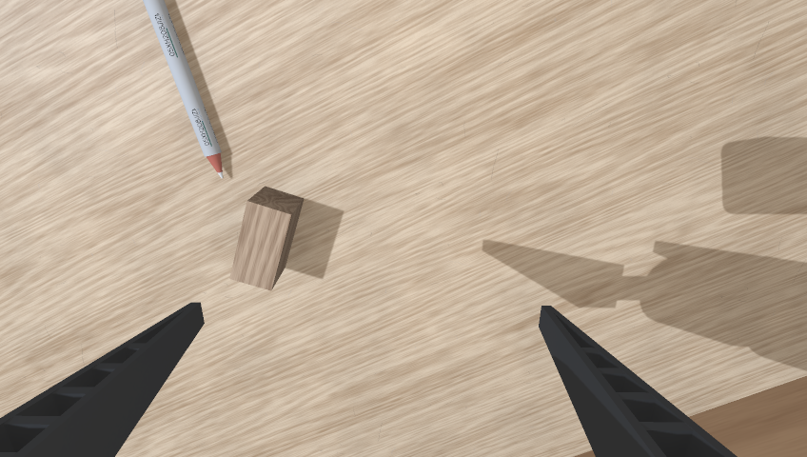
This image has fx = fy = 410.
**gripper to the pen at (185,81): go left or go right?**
Left.

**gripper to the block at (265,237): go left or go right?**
Left.

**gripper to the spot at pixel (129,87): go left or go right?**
Left.

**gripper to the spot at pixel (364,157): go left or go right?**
Left.

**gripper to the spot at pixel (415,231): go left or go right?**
Right.

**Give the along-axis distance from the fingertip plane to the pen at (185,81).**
14cm.

